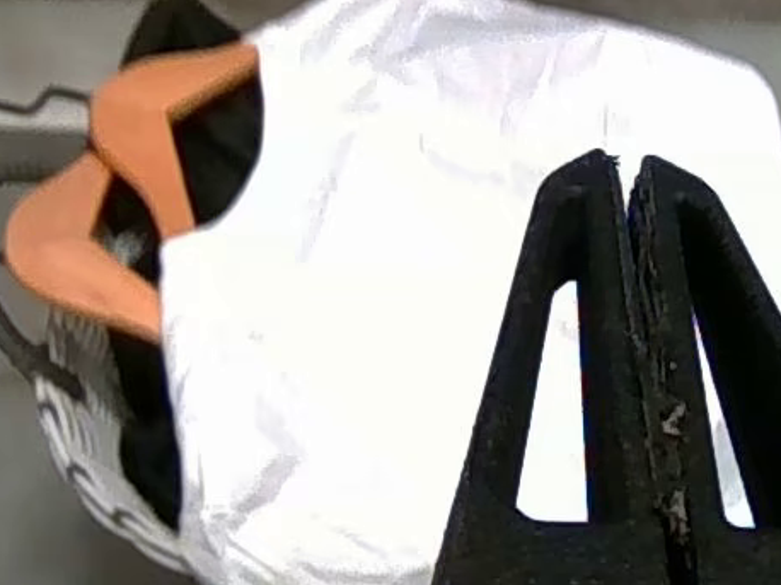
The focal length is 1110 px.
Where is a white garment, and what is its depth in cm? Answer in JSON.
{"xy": [447, 87], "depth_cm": 65.5}
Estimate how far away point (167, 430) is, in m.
0.564
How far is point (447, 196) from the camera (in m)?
0.607
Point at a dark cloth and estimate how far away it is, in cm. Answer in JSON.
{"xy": [220, 133], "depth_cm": 65.7}
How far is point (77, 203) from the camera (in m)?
0.580
